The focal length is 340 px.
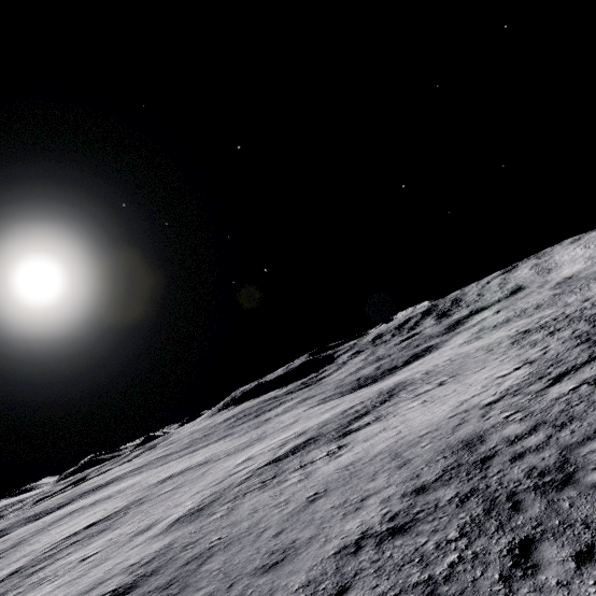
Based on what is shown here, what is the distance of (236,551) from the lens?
39.9ft

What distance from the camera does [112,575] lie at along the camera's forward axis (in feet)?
51.5

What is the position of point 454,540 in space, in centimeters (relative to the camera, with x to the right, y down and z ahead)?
(356, 555, 766)

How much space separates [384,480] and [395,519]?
2.82 meters

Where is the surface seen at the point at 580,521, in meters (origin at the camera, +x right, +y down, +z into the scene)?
(5.57, 4.43, 6.59)

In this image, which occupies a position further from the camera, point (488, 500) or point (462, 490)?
point (462, 490)

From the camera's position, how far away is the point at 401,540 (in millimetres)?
8502

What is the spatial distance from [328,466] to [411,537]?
28.9 ft

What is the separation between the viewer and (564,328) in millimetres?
24448

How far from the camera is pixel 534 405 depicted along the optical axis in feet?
42.2

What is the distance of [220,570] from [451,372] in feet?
71.0

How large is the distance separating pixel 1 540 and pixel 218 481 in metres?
54.5

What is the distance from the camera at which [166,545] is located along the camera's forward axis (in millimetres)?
16199

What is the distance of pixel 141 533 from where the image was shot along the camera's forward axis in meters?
20.9

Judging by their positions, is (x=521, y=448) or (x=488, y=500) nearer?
(x=488, y=500)

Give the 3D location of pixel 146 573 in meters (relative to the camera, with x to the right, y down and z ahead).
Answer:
(-6.08, 11.20, 13.88)

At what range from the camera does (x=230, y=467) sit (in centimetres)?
2886

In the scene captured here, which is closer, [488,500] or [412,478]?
[488,500]

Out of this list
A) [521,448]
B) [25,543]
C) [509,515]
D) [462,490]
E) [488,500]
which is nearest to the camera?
[509,515]

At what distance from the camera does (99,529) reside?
90.6 ft

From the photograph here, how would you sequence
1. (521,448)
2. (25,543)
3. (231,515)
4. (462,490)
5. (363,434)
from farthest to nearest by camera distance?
(25,543) > (363,434) > (231,515) > (521,448) > (462,490)

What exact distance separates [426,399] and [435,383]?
458 centimetres

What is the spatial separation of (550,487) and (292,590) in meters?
6.78
